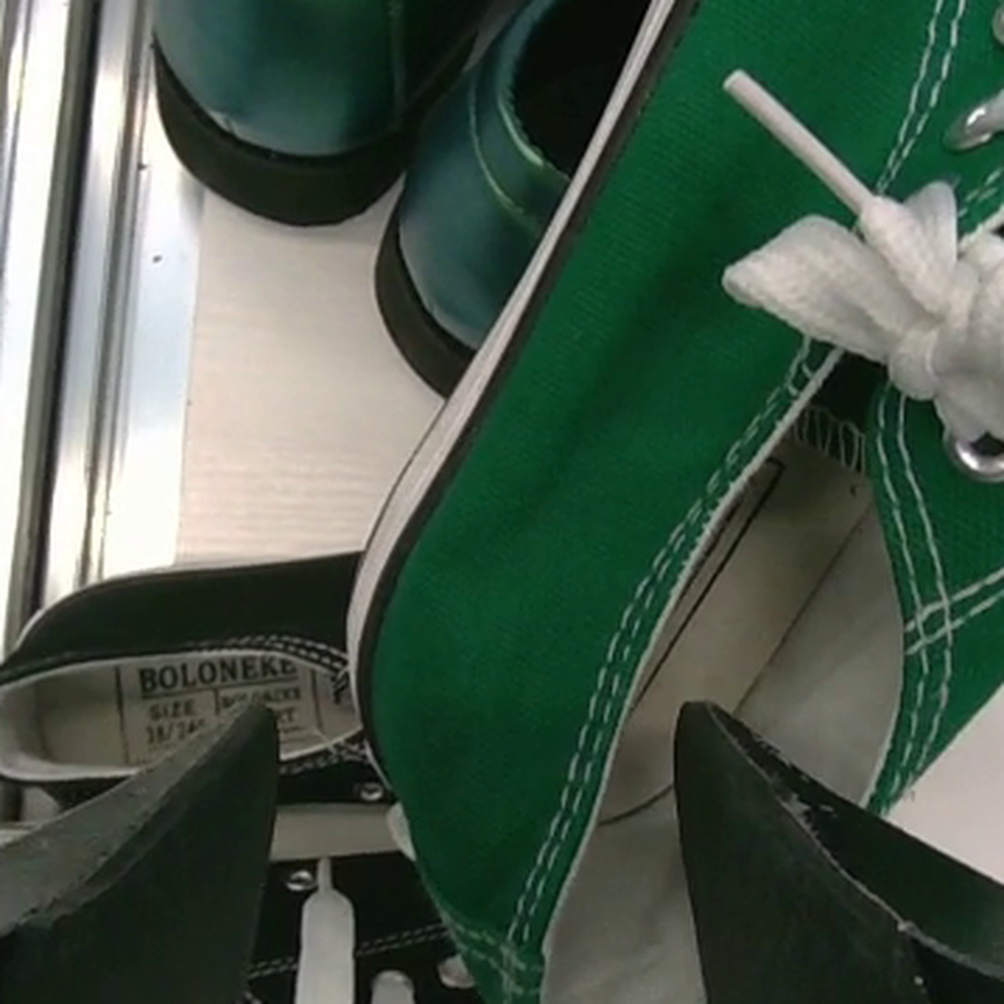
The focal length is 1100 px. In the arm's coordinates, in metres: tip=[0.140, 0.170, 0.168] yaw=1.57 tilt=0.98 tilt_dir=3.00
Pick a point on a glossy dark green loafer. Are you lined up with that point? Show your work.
Glossy dark green loafer: pixel (311, 20)
Where the gripper would land if lowered vertically: (472, 731)
Gap right in the image ≈ -0.021 m
Gap up in the image ≈ 0.148 m
Image right, in the arm's axes = (cos(yaw), sin(yaw)) = (cos(1.57), sin(1.57)) = (0.001, 1.000)
Image up, in the arm's axes = (-sin(yaw), cos(yaw)) = (-1.000, 0.001)
Move = gap right × image right + gap up × image up = -0.021 × (0.001, 1.000) + 0.148 × (-1.000, 0.001) = (-0.148, -0.021) m
New position = tip + move = (0.140, 0.170) + (-0.148, -0.021) = (-0.008, 0.149) m
Distance to move = √((-0.148)² + (-0.021)²) = 0.149 m
Lined up (within 0.02 m)? 0.149 ≥ 0.02, so no
